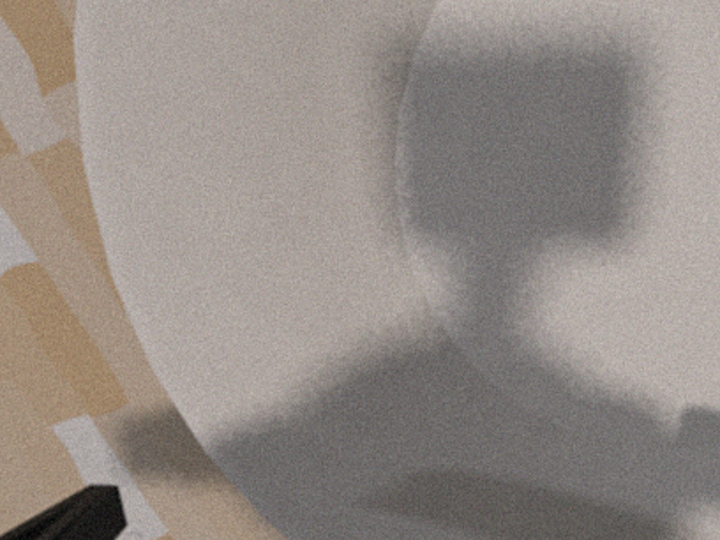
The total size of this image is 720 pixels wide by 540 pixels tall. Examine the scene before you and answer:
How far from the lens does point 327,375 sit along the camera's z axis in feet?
0.36

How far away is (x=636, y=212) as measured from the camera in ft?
0.33

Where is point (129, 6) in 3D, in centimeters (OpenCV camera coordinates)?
(-2.6, -3.1, 9.1)

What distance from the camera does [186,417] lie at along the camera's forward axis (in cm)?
10.6

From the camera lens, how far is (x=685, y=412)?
0.350 ft

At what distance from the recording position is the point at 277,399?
0.11 m

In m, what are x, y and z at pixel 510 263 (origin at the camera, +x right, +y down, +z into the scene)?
(0.025, -0.001, 0.106)

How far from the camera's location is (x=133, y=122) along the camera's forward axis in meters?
0.10

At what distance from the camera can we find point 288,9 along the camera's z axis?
0.10 metres

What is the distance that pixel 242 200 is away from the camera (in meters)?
0.10
